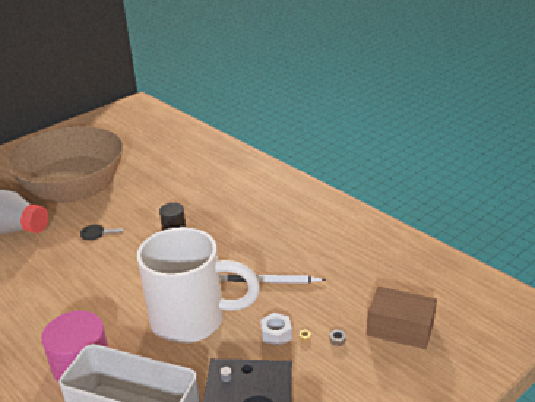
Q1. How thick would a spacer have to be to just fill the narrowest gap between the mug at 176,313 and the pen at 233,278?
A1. Approx. 2.0cm.

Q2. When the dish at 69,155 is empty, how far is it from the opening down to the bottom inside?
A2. Approx. 3.5cm.

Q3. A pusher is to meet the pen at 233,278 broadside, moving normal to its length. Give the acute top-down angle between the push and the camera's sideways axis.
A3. Approx. 84 deg.

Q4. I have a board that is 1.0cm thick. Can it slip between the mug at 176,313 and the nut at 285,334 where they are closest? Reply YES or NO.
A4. YES.

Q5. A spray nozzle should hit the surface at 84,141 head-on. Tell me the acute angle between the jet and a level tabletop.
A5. Approx. 25 deg.

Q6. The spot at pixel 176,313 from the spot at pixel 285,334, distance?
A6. Approx. 9.7cm.

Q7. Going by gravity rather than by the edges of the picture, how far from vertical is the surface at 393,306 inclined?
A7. Approx. 90 deg.

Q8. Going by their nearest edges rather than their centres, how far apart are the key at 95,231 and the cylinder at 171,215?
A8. Approx. 4.2cm.

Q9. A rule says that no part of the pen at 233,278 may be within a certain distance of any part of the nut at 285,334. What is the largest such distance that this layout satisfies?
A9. Approx. 5.6cm.

